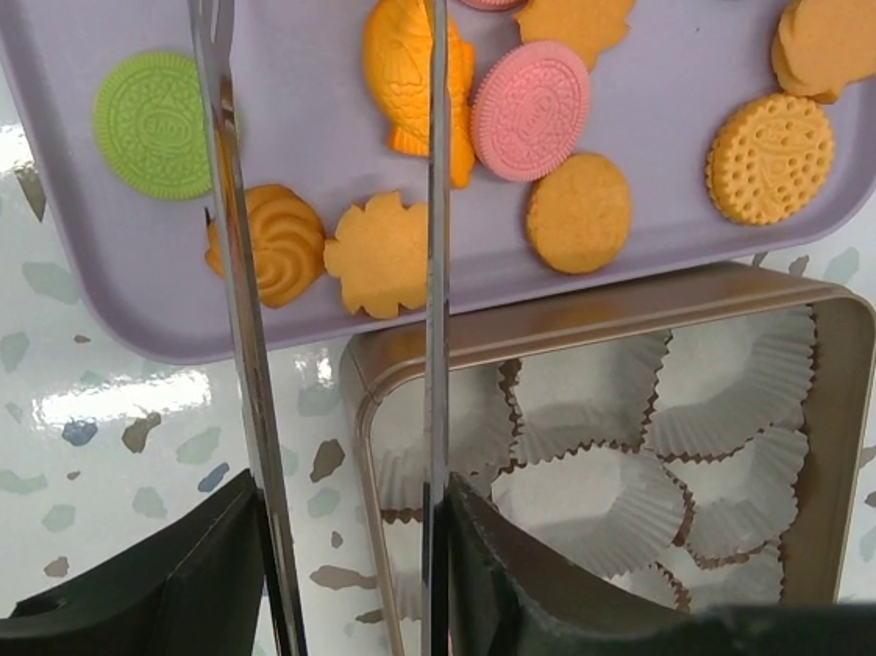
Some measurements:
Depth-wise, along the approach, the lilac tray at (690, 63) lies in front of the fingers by 15.1 centimeters.
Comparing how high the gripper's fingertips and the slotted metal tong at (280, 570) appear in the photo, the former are higher.
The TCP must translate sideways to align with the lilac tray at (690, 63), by 12.0 centimeters to the right.
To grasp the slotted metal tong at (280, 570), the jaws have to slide left.
